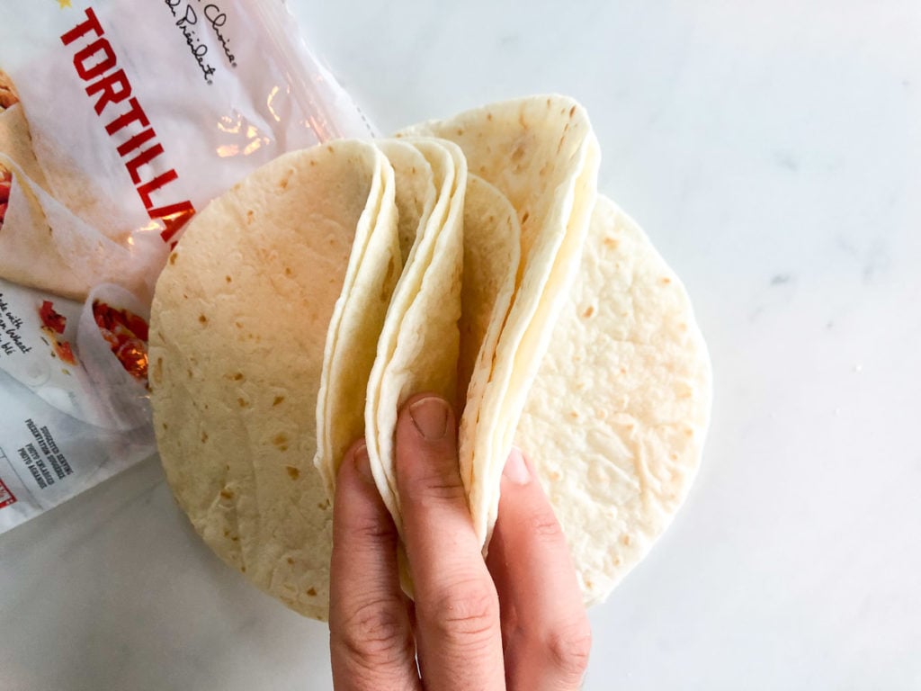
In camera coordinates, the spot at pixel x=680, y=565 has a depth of 384mm.
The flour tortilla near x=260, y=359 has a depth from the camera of 339mm.
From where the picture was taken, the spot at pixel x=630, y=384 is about 327mm away.
